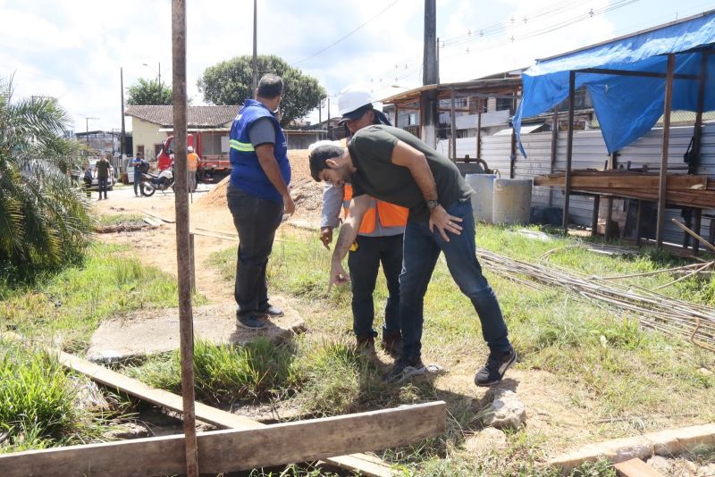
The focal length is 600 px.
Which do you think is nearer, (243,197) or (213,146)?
(243,197)

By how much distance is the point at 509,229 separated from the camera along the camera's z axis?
31.1 ft

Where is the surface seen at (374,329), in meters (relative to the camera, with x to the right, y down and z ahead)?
(0.12, 0.66, 4.33)

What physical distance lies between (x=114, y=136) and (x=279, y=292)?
47.0 m

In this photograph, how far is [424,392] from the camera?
3332 millimetres

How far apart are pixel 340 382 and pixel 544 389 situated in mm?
1151

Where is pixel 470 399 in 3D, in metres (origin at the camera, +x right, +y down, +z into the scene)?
(0.61, 0.87, 3.22)

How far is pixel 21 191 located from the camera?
20.2 feet

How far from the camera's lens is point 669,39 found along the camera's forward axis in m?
7.02

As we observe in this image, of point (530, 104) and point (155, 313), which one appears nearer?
point (155, 313)

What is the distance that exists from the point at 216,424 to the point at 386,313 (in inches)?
56.4

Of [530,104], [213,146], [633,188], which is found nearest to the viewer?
[633,188]

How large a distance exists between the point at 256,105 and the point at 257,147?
345mm

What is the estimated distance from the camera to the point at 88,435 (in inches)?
113

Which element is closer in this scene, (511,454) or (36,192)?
(511,454)

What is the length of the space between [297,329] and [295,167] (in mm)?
12551

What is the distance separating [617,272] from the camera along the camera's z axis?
6.07 m

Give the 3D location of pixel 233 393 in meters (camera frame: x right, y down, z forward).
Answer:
(-0.70, 0.88, 3.38)

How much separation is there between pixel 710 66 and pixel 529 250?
13.0 feet

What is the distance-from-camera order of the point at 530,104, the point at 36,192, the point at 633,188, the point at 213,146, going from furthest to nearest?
the point at 213,146
the point at 530,104
the point at 633,188
the point at 36,192

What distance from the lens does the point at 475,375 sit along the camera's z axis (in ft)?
11.1

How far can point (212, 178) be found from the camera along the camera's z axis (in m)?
26.8

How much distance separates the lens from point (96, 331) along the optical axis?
14.0ft
